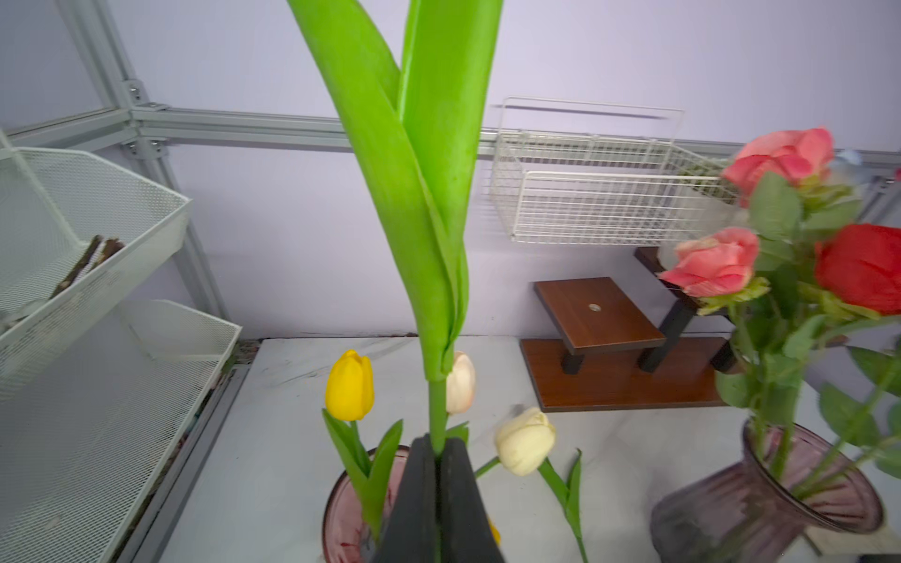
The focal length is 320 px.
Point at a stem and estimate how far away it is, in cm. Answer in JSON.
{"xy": [436, 385], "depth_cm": 8.3}
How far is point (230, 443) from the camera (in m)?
0.487
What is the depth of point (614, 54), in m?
0.423
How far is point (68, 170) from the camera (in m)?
0.293
